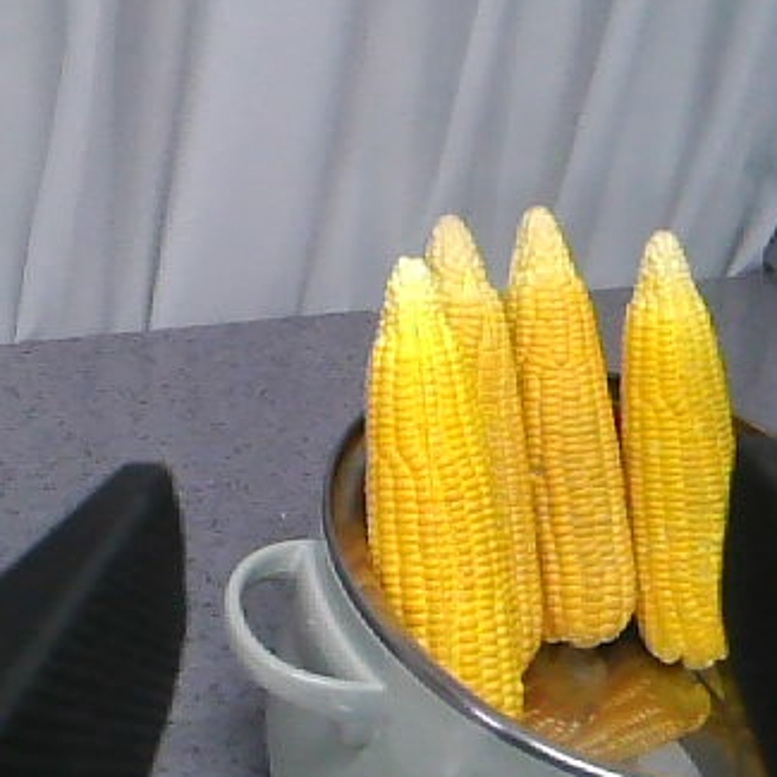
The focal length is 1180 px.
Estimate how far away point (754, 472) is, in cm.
11.0
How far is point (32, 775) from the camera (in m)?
0.079
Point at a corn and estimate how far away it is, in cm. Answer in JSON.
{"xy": [677, 414], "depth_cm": 49.1}
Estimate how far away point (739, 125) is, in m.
0.970
